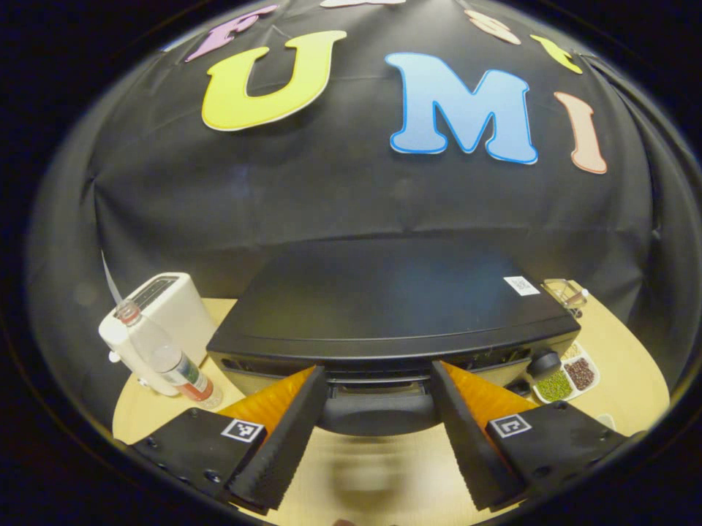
Straight-line distance, point column 245, row 140 to point column 202, row 347? (Unit: centimetres)
47.3 cm
What is the depth value of point column 553, row 322? (Unit: centimetres)
14.3 cm
Straight-line distance, point column 387, row 105 to point column 553, row 322? (Unit: centimetres)
47.9 cm
How far is point column 202, row 347 from me, looking through this camera? (Unit: centimetres)
36.2 cm
Is the camera more than 10 cm away from point column 457, row 312?
yes
Where along the depth axis is point column 387, row 105, counting from the camera? (Unit: centimetres)
35.6 cm
Which has more distance from the camera: point column 363, row 210 or point column 437, row 359?
point column 363, row 210
